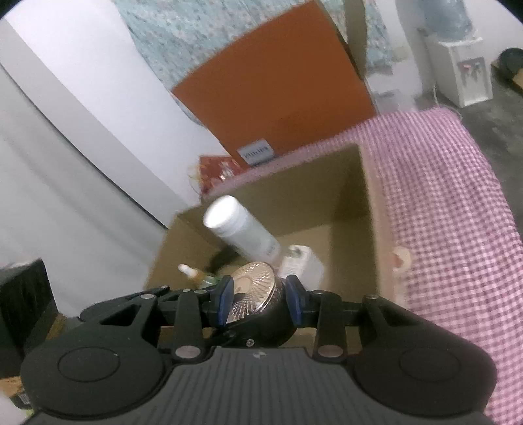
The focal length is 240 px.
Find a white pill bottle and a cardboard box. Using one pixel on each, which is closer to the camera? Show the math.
White pill bottle: pixel (227, 219), depth ≈ 26.4 cm
Cardboard box: pixel (286, 87), depth ≈ 43.0 cm
Comparison: 26.4 < 43.0
Closer to the camera: white pill bottle
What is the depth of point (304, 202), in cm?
27.2
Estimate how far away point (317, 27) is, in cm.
32.2
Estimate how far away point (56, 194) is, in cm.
84.9
